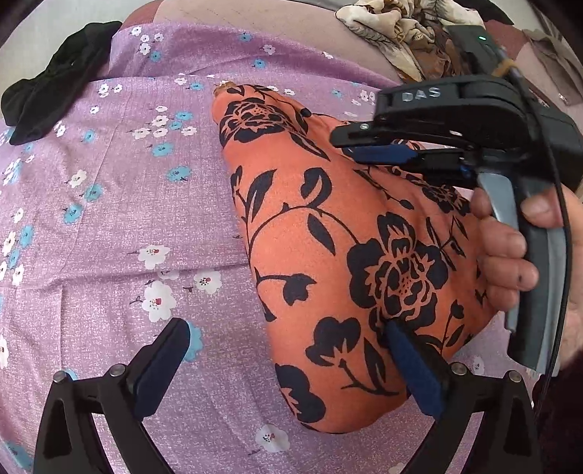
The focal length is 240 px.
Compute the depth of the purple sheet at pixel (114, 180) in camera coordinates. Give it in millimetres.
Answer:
The depth is 169 millimetres.
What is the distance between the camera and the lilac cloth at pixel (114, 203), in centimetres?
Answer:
I'd estimate 15.5 centimetres.
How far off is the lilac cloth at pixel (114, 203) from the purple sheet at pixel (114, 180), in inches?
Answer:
About 1.3 inches, straight-line.
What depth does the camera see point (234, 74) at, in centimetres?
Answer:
Roughly 33.1 centimetres from the viewpoint.
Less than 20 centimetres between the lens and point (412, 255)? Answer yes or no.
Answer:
Yes.
